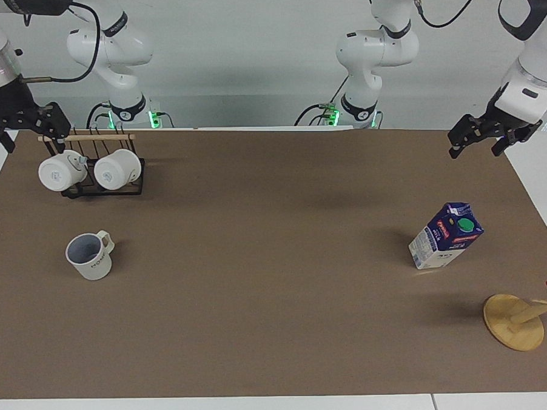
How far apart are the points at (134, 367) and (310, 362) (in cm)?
38.5
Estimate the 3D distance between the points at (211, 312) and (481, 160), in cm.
96.7
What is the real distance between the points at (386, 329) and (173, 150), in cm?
79.2
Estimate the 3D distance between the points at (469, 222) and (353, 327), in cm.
34.8
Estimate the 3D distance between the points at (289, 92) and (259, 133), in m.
0.761
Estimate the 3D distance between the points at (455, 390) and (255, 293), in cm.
47.7
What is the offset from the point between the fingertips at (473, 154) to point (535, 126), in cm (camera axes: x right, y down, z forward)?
6.3, -4.0, -8.0
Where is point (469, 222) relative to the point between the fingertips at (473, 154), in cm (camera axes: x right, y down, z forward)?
2.7, 14.1, 5.9
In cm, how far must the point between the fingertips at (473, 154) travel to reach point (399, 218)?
32.4
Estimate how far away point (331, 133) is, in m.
1.244
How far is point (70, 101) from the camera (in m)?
1.871
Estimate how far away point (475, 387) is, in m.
0.802
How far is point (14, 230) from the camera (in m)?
1.001
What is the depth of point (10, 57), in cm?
52.9
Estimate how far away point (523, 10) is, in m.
0.549
